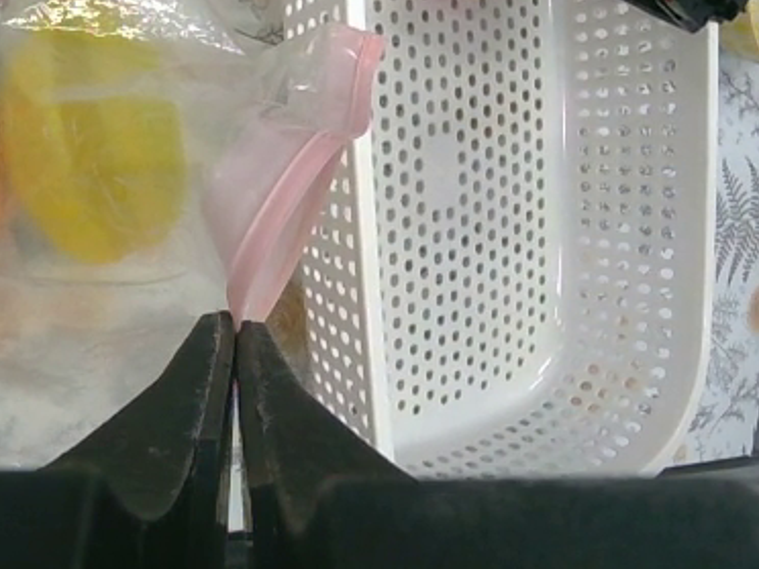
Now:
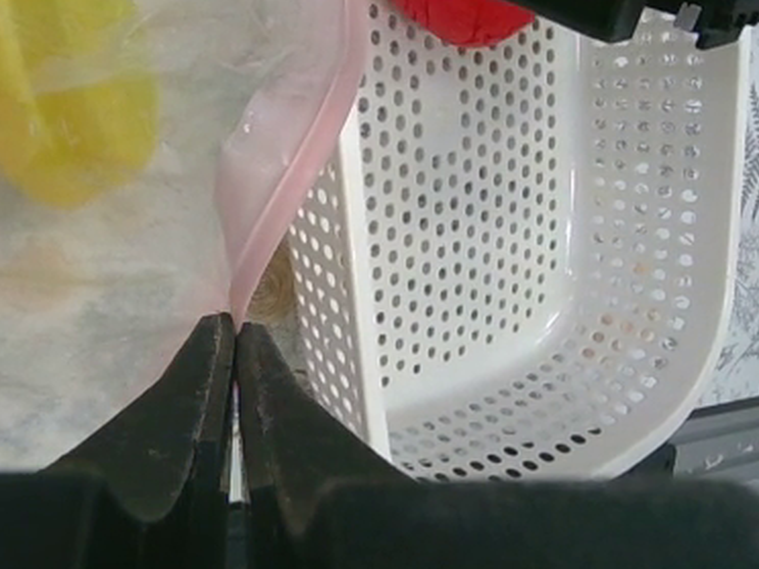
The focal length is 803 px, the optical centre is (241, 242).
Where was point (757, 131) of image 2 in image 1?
[730, 202]
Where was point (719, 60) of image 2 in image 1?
[691, 129]
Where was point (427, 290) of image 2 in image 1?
[427, 335]
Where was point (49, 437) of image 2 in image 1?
hidden
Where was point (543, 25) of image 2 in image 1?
[533, 96]
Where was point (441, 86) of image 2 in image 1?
[441, 147]
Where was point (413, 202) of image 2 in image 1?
[414, 252]
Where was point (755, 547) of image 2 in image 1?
on the gripper
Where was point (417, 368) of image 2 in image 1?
[416, 408]
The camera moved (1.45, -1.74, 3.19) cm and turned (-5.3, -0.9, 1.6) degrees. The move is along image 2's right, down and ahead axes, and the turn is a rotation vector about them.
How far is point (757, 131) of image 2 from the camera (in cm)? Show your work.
Same point in image 1: (730, 202)
Lens distortion: too large to triangulate
Estimated depth ~ 54.7 cm
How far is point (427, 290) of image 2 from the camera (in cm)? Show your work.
Same point in image 1: (427, 335)
Lens distortion: small
Corrected for the turn = (427, 335) rotated by (5.3, 0.9, -1.6) degrees = (441, 255)
Disparity in y = 255 - 290 = -35 px
Pixels from centre = 255 - 242 = 13 px
Depth = (focal length * move down - pixels from centre * move ahead) / disparity = (803 * (-1.74) - 13 * 3.19) / (-35) = (-1397.22 - 41.47) / (-35) = -1438.69 / (-35) = 41.1 cm
